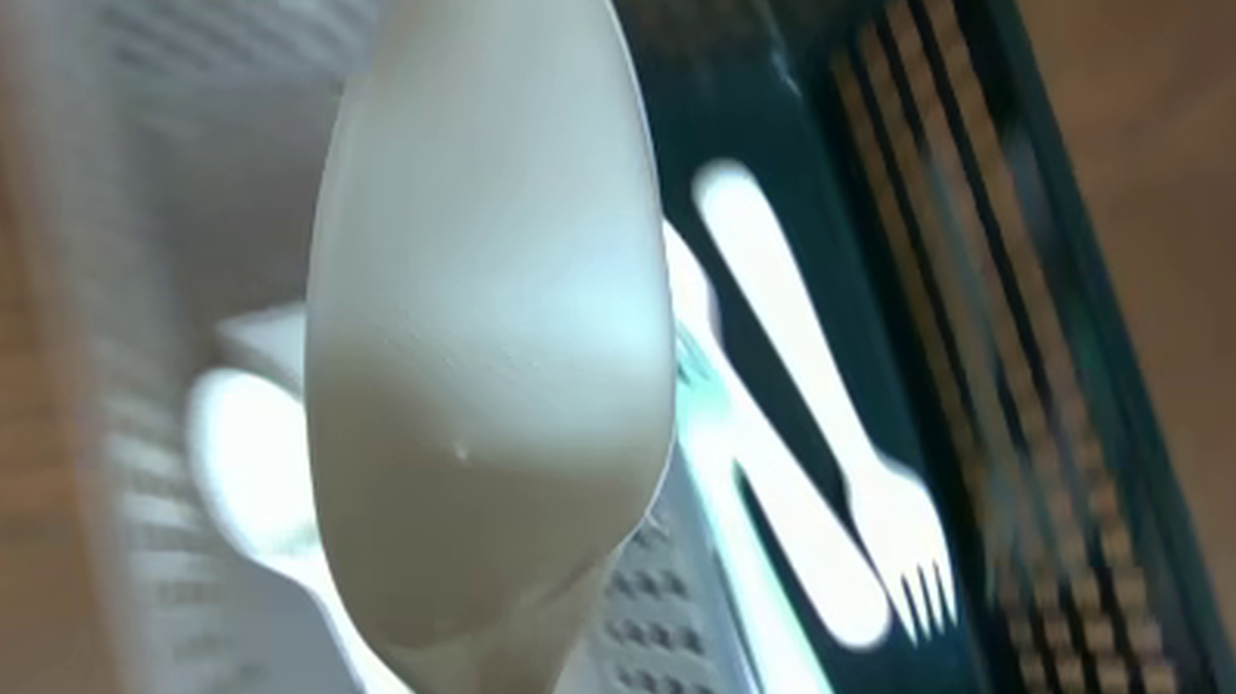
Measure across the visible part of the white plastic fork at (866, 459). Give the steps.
True size ≈ 16.1 cm
Opposite edges: (721, 162), (947, 624)
Apparent size = √((947 − 721)² + (624 − 162)²) = 514 px
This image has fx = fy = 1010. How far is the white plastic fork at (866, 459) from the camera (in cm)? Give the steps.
Distance from the camera = focal length × true size / apparent size = 1010 × 16.1 / 514 = 31.6 cm
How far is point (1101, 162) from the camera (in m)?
0.358
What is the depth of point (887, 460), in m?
0.313
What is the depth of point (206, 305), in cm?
30.6
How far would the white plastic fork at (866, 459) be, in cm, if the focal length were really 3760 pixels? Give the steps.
Distance from the camera = focal length × true size / apparent size = 3760 × 16.1 / 514 = 117.8 cm
